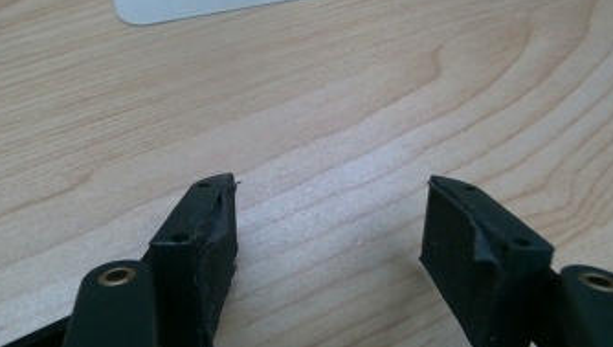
which one closer to camera, the point at 498,283 or the point at 13,50? The point at 498,283.
camera to the point at 371,171 distance pls 126 mm.
How far is the point at 333,237 beyond the point at 448,201 as seen from the camera? 28 mm.
Tell me the distance from the viewpoint to the point at 98,243. 103 mm.
